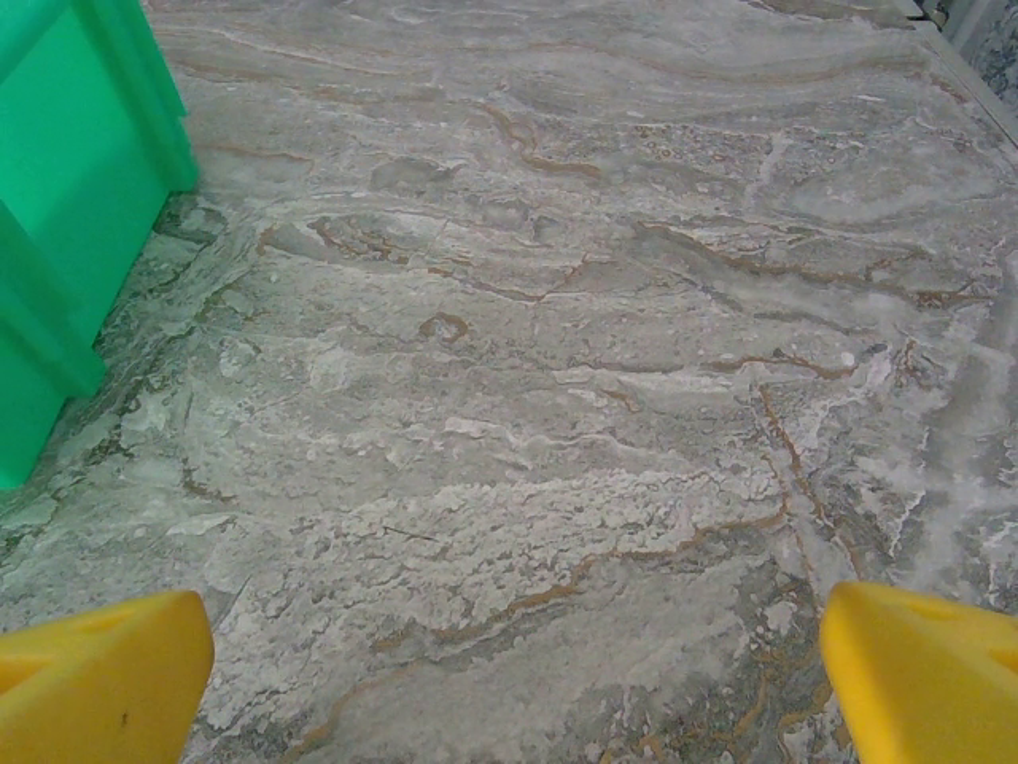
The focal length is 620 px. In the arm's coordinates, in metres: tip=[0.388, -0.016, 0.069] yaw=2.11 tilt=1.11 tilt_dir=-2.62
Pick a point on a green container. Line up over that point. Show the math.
Green container: at (93, 139)
Spot straight below the gripper: (514, 693)
Offset right in the image ≈ -0.118 m
Offset up in the image ≈ 0.134 m
Image right, in the arm's axes = (cos(yaw), sin(yaw)) = (cos(2.11), sin(2.11)) = (-0.513, 0.858)
Image up, in the arm's axes = (-sin(yaw), cos(yaw)) = (-0.858, -0.513)
Move = offset right · image right + offset up · image up = -0.118 · (-0.513, 0.858) + 0.134 · (-0.858, -0.513) = (-0.054, -0.170) m
Goal = tip + move = (0.388, -0.016) + (-0.054, -0.170) = (0.334, -0.186) m
Length of the move = √((-0.054)² + (-0.170)²) = 0.178 m
Already lined up (within 0.02 m)? 0.178 ≥ 0.02, so no
